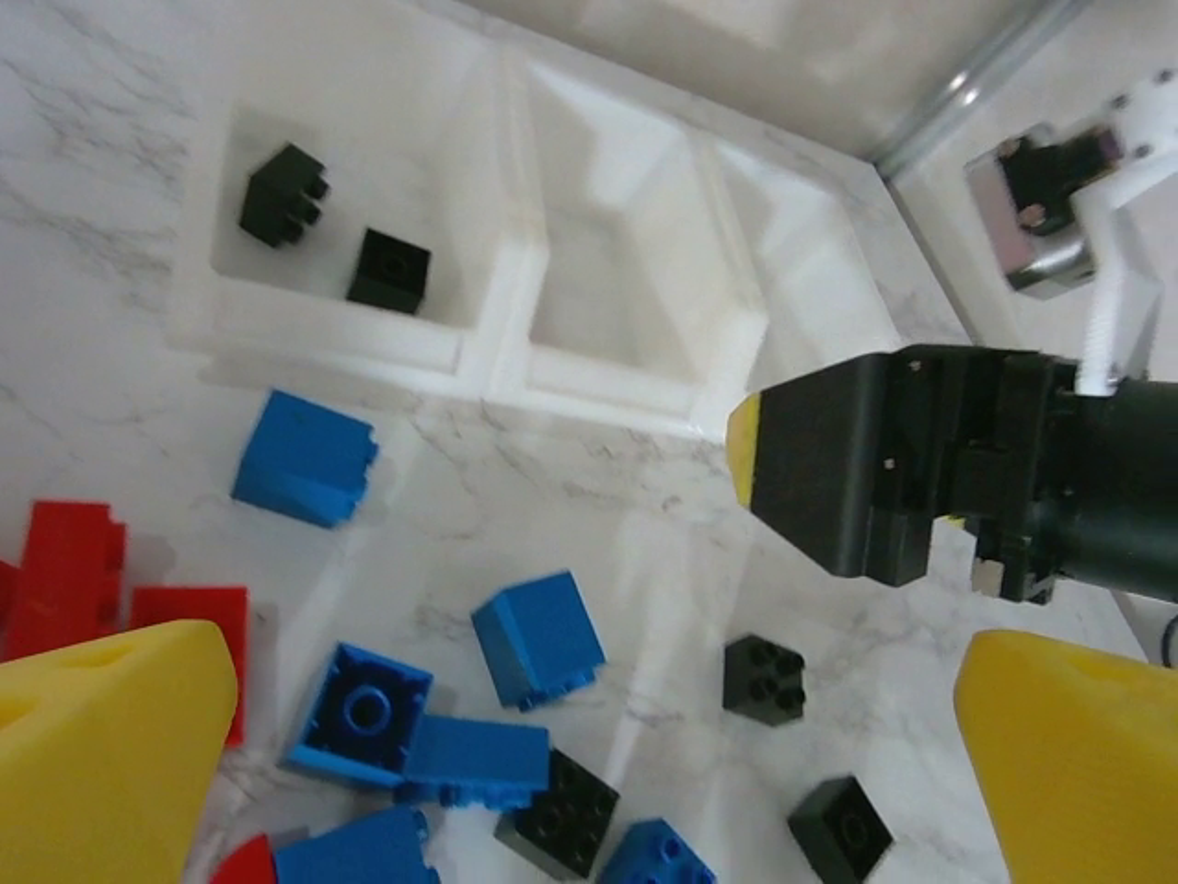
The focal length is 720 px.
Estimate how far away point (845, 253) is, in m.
0.450
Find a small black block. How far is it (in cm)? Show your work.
Location: (840, 833)
Edges: (806, 855), (875, 811)
Size in pixels = √((875 - 806)² + (855 - 811)²) = 82 px
Real size ≈ 3.5 cm
Distance = focal length · real size / size in pixels = 720 · 3.5 / 82 = 30.7 cm
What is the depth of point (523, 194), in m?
0.306
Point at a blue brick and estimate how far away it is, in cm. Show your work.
Location: (361, 726)
Edges: (314, 702), (415, 737)
Size in pixels = √((415 - 314)² + (737 - 702)²) = 107 px
Real size ≈ 3.1 cm
Distance = focal length · real size / size in pixels = 720 · 3.1 / 107 = 20.9 cm
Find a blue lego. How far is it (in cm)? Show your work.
Location: (308, 455)
Edges: (249, 442), (366, 481)
Size in pixels = √((366 - 249)² + (481 - 442)²) = 123 px
Real size ≈ 4.1 cm
Distance = focal length · real size / size in pixels = 720 · 4.1 / 123 = 24.0 cm
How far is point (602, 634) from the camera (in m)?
0.312
